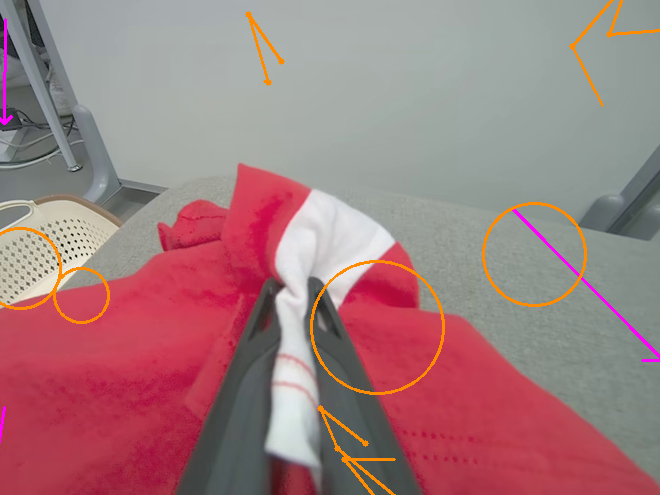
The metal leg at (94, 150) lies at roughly 70.0 cm from the camera.
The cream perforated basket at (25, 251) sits 59.6 cm from the camera.
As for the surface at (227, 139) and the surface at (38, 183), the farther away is the surface at (38, 183).
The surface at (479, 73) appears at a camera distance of 49.0 cm.
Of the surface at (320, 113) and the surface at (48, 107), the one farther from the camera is the surface at (48, 107).
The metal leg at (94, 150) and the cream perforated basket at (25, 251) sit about 25.7 cm from each other.
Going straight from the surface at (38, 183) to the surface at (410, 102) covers 98.0 cm.
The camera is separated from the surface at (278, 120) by 59.6 cm.
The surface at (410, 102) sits 53.4 cm from the camera.
